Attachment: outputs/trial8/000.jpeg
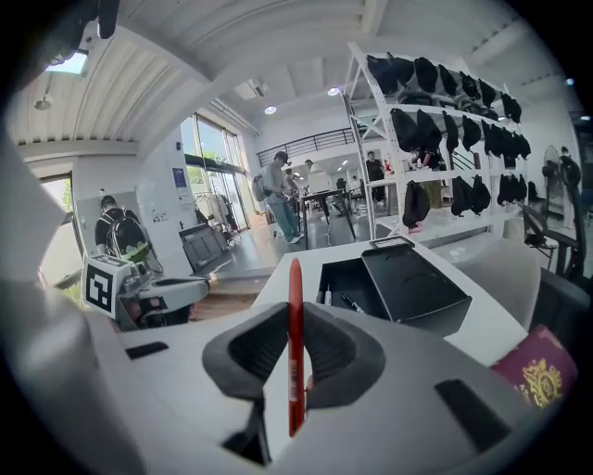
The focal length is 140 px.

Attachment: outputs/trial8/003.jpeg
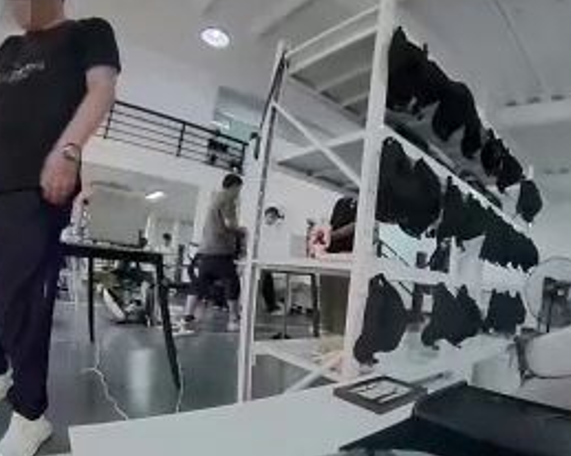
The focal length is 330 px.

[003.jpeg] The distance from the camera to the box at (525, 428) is twenty-five centimetres.
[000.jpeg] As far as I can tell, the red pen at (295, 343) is nine centimetres from the camera.
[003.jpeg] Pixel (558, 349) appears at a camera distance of thirteen centimetres.
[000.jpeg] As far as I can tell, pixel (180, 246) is one hundred ninety-four centimetres from the camera.
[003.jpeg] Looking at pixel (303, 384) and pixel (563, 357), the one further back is pixel (303, 384).
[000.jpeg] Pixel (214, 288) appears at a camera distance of one hundred sixty-four centimetres.
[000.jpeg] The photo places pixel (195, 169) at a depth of three hundred twenty centimetres.
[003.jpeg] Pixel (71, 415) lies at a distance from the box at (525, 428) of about one hundred sixty-three centimetres.
